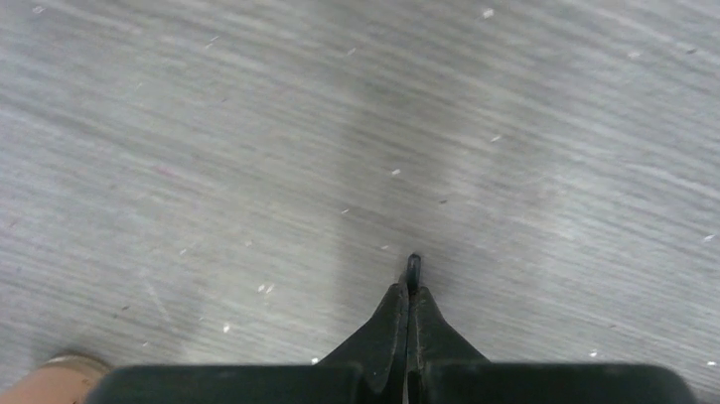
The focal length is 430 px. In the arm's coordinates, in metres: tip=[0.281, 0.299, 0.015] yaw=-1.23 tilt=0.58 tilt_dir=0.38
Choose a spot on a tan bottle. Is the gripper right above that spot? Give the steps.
Tan bottle: at (42, 401)
Where the gripper would land: (407, 291)
Gap right in the image ≈ -0.122 m
Gap up in the image ≈ -0.032 m
Image right, in the arm's axes = (cos(yaw), sin(yaw)) = (cos(-1.23), sin(-1.23)) = (0.334, -0.942)
Image up, in the arm's axes = (-sin(yaw), cos(yaw)) = (0.942, 0.334)
Move = gap right × image right + gap up × image up = -0.122 × (0.334, -0.942) + (-0.032) × (0.942, 0.334) = (-0.071, 0.104) m
Target = tip + move = (0.281, 0.299) + (-0.071, 0.104) = (0.210, 0.403) m
Distance to move = √((-0.071)² + 0.104²) = 0.126 m
Lined up (within 0.02 m)? 0.126 ≥ 0.02, so no
